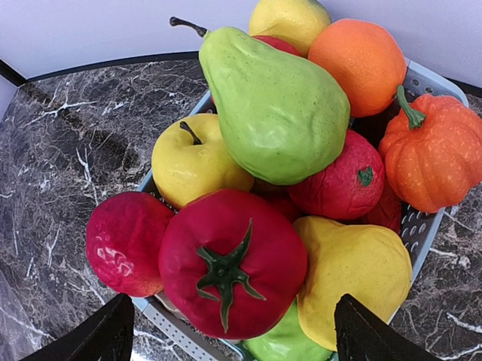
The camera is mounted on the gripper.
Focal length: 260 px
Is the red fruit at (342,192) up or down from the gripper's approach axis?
up
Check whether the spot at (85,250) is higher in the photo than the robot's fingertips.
yes
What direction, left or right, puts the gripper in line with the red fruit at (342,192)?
right
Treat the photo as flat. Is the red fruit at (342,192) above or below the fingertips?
above
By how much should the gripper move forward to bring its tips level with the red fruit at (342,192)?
6.2 cm
